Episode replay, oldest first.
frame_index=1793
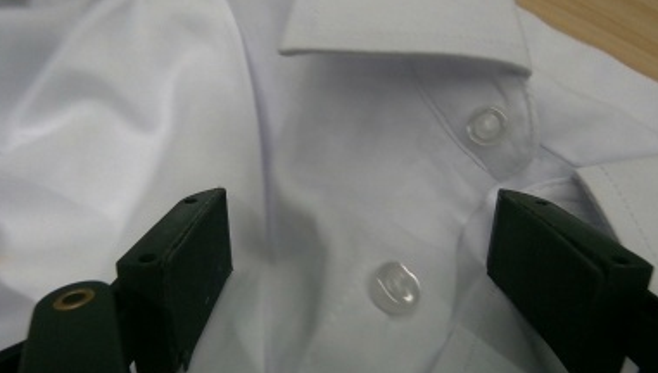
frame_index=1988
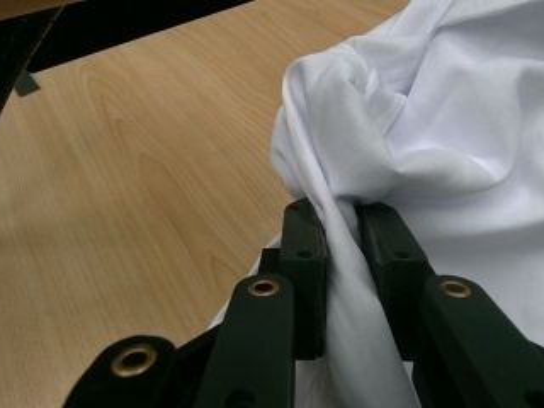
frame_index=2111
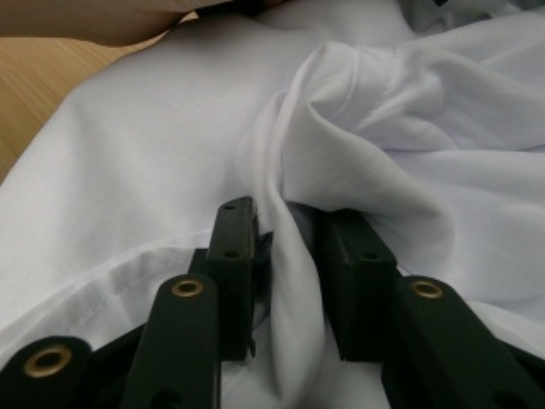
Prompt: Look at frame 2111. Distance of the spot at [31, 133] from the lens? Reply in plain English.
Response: Estimated at 181 millimetres.

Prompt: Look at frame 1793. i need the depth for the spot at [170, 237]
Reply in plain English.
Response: That's 72 millimetres.

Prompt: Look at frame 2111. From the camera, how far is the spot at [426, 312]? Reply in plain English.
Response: Looks like 63 millimetres.

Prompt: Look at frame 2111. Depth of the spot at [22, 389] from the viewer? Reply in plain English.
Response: I'd say 48 millimetres.

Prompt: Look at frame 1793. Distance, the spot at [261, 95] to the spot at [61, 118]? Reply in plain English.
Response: 71 millimetres or so.

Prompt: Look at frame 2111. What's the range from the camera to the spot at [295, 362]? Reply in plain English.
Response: That's 75 millimetres.

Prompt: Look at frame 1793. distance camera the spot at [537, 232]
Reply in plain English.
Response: Looks like 81 millimetres.

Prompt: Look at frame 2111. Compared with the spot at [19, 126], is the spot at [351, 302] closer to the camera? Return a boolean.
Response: True

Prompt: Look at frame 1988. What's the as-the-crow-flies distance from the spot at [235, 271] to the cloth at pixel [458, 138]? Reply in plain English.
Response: Looks like 164 millimetres.

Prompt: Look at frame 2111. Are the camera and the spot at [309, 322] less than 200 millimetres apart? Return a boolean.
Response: True

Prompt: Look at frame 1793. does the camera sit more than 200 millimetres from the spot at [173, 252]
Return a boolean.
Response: False

